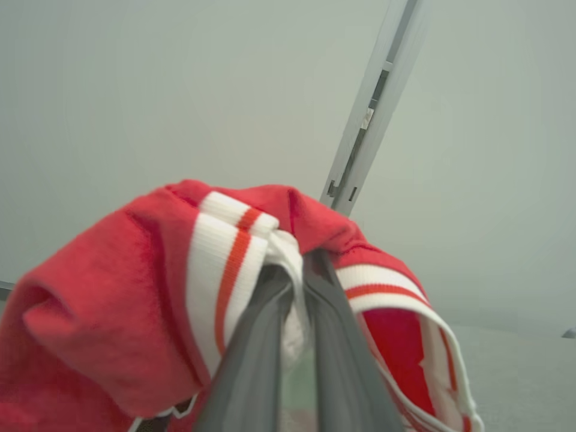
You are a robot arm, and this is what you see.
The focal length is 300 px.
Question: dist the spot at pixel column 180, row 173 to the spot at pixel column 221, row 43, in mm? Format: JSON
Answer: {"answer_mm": 262}

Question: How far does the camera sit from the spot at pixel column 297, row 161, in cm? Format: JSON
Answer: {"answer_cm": 63.7}

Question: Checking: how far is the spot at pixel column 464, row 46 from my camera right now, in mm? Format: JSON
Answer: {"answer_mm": 568}

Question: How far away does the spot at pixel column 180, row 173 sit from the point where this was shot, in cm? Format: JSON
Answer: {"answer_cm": 61.5}

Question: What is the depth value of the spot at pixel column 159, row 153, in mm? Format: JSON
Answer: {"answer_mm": 594}

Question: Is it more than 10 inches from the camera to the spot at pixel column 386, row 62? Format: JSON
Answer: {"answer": true}

